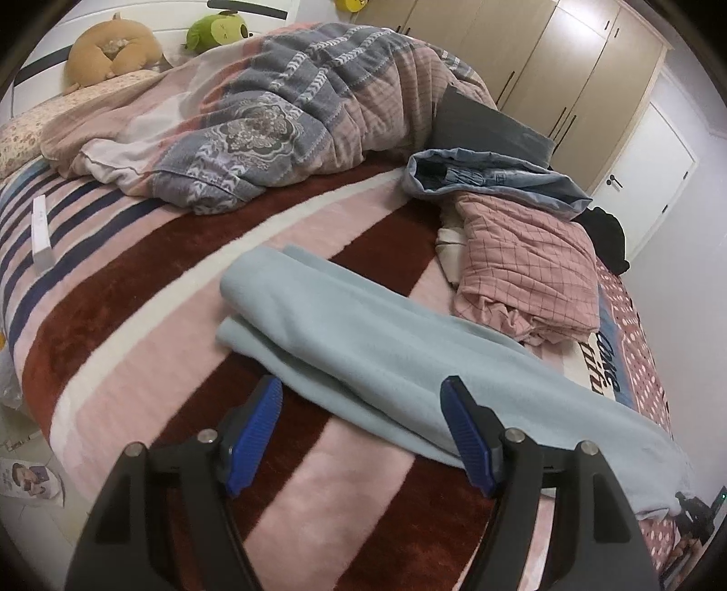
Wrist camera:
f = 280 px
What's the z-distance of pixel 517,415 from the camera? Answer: 18.5 cm
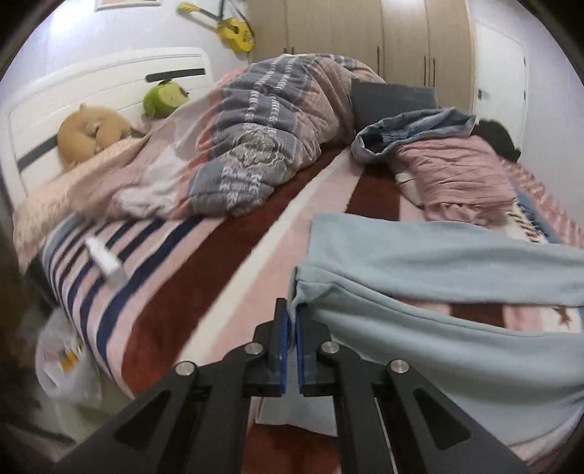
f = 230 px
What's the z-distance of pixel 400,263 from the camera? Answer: 20.5 cm
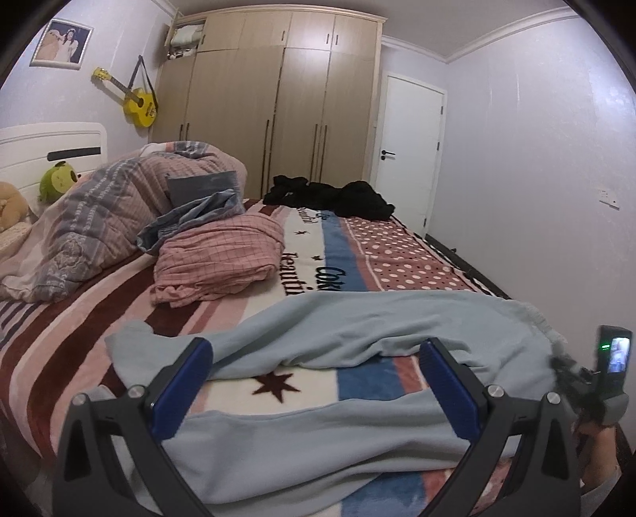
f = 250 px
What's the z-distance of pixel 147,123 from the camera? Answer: 157.6 cm
